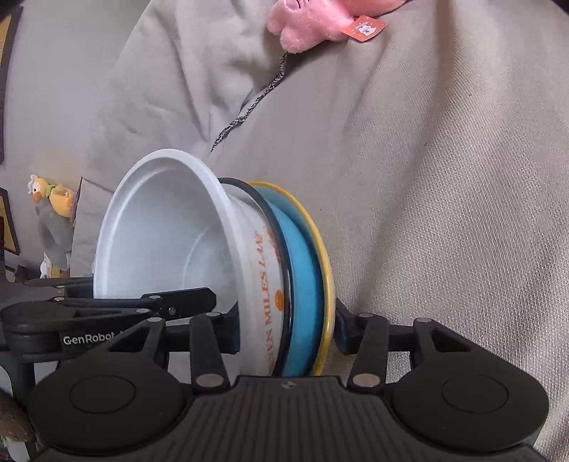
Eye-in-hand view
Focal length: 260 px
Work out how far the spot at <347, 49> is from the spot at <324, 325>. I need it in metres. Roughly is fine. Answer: 0.28 m
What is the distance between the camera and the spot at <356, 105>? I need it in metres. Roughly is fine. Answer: 0.20 m
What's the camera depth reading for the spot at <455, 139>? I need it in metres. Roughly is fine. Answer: 0.12 m
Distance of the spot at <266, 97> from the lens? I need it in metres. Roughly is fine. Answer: 0.37 m
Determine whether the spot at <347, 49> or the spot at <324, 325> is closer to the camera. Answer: The spot at <324, 325>
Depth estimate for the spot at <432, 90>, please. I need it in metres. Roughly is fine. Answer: 0.14 m
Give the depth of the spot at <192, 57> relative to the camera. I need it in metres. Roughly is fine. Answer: 0.34 m
